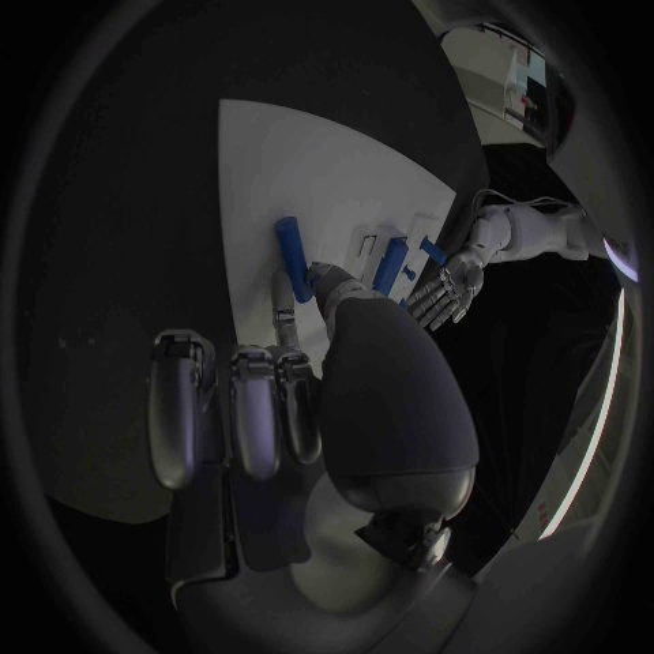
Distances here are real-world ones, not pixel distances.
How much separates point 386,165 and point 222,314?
0.17 m

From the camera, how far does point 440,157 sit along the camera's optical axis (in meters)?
0.18

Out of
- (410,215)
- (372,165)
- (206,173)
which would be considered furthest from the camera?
(410,215)

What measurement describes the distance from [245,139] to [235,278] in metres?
0.07

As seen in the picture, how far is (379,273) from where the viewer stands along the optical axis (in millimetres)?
194

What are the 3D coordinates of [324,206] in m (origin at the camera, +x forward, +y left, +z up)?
(0.124, -0.002, 0.071)

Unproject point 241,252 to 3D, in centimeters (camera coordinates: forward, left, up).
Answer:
(10.4, 5.0, 3.7)

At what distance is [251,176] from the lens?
8.1 centimetres

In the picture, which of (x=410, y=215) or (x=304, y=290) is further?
(x=410, y=215)

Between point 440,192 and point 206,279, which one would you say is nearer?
point 206,279

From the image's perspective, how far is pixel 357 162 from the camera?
117 millimetres

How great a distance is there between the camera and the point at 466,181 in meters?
0.29

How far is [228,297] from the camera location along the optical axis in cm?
11.9

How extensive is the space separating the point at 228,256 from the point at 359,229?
0.385 ft

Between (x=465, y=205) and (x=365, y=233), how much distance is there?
0.45 meters

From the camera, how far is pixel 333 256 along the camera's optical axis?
0.16m

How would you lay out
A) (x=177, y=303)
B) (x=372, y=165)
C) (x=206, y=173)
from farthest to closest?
(x=372, y=165) > (x=177, y=303) > (x=206, y=173)

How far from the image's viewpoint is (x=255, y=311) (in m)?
0.14

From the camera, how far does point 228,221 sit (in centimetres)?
8.7

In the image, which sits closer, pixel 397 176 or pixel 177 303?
pixel 177 303

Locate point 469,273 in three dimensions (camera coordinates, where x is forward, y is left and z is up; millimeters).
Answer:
(332, -335, 97)

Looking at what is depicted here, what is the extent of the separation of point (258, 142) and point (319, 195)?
2.10 inches

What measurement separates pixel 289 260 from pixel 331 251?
0.05 m
